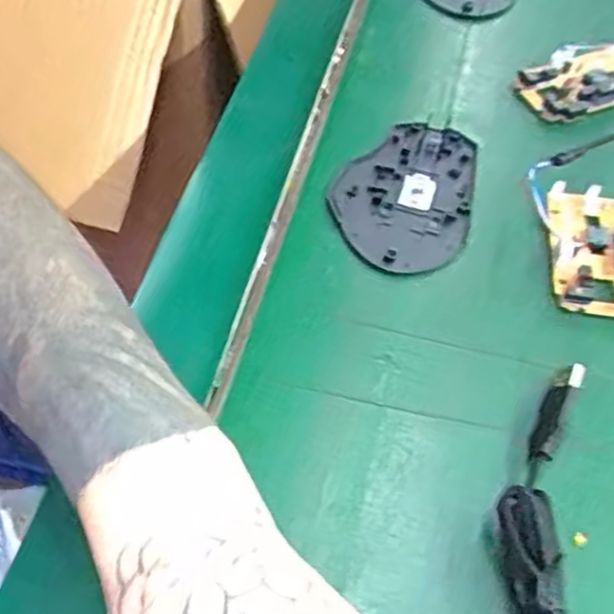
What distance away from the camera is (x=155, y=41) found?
500 mm

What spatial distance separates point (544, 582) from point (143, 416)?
15.5 centimetres

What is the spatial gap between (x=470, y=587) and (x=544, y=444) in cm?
6.9

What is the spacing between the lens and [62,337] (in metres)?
0.236

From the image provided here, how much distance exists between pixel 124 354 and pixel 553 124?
12.89 inches

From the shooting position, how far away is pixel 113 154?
0.504m

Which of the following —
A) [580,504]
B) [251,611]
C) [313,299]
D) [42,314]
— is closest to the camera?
[251,611]

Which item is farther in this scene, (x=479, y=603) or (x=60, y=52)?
(x=60, y=52)

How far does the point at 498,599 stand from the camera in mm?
276

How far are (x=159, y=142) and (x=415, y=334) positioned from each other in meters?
0.426

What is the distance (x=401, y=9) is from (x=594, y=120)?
0.517 ft

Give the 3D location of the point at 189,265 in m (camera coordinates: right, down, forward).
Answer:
(-0.071, -0.025, 0.426)

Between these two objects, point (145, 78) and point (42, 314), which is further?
point (145, 78)

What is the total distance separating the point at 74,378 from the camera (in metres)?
0.225

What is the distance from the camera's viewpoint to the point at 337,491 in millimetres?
292

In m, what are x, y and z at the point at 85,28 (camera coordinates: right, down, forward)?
(-0.162, -0.200, 0.519)

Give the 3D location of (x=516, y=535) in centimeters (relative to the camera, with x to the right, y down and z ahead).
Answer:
(8.0, 8.8, 27.1)

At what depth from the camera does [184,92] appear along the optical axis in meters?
0.610

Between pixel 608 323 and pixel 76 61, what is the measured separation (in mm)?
406

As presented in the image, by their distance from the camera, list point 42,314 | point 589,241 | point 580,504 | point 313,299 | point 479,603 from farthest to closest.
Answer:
point 589,241 → point 313,299 → point 580,504 → point 479,603 → point 42,314

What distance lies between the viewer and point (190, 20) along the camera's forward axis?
1.784 ft

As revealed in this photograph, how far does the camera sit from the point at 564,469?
0.304m

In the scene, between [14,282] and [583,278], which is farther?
[583,278]
